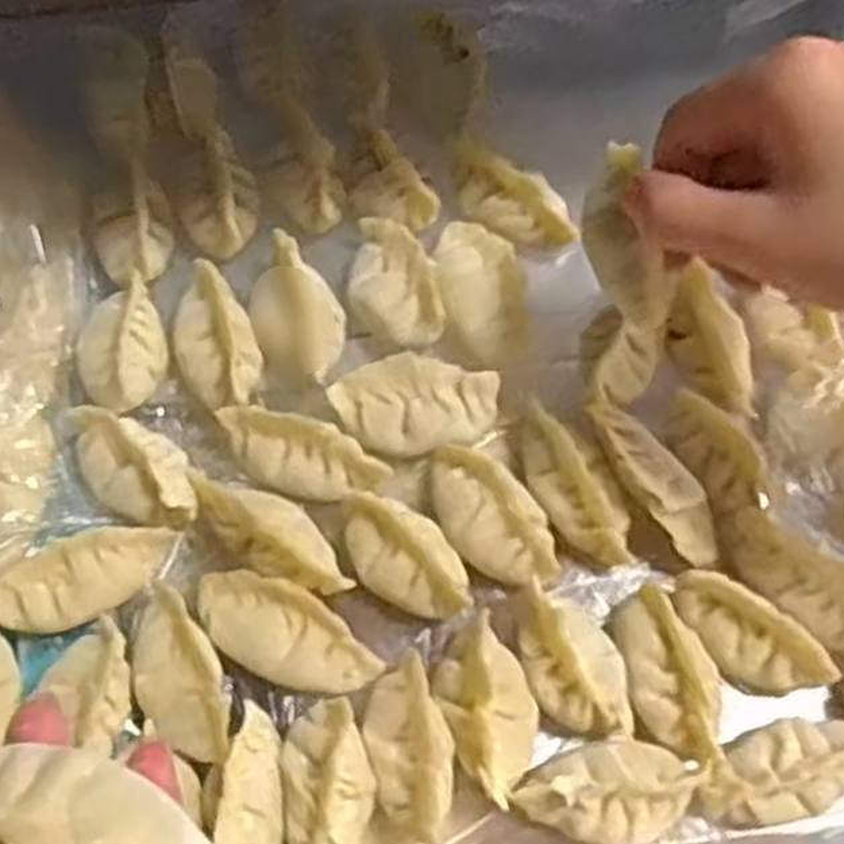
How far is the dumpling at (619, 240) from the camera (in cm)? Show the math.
Edge pixels: (609, 143), (656, 330)
True size ≈ 6.2 cm
Size in the image = √((656 - 609)² + (330 - 143)²) = 193 px
Focal length ≈ 1070 px
Distance = focal length · true size / size in the image = 1070 · 6.2 / 193 = 34.4 cm
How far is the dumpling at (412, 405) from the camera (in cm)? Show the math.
Edge pixels: (338, 420), (500, 381)
True size ≈ 5.9 cm
Size in the image = √((500 - 338)² + (420 - 381)²) = 167 px
Distance = focal length · true size / size in the image = 1070 · 5.9 / 167 = 37.8 cm
